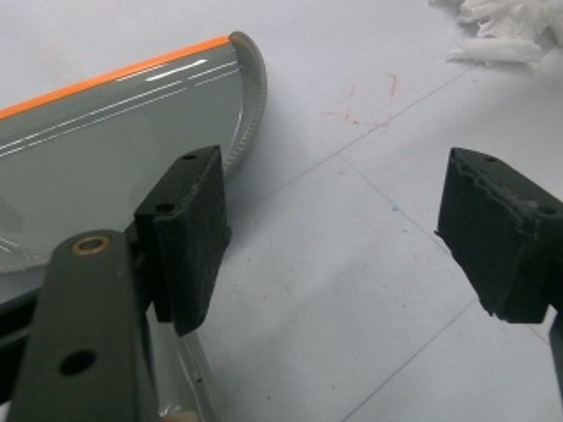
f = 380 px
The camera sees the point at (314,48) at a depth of 24.1 cm.
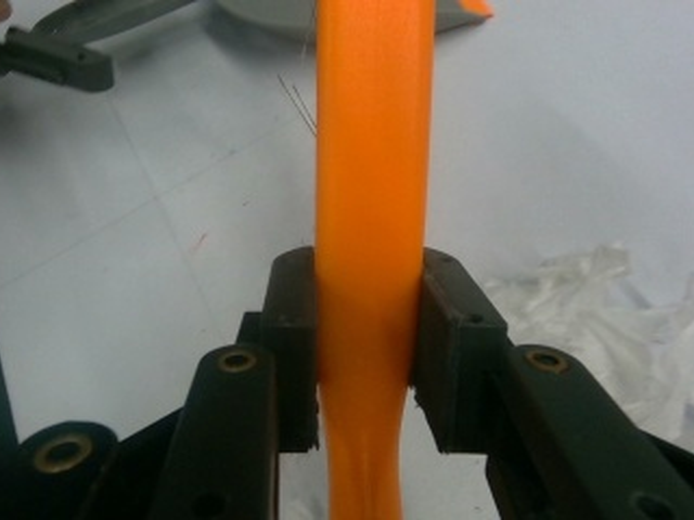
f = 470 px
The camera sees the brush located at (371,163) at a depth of 8.6 cm.
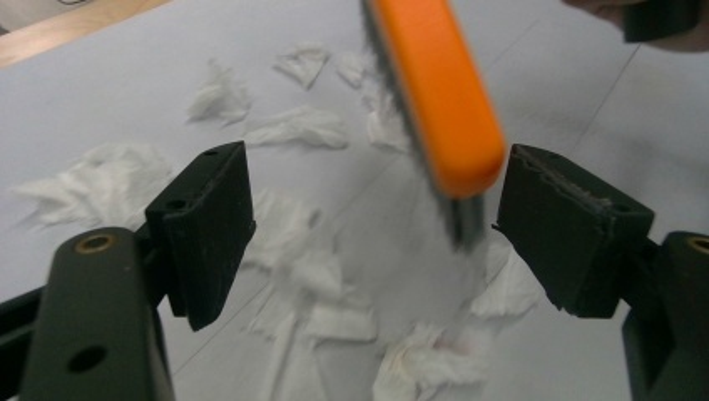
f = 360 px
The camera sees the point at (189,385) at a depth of 16.3 cm.
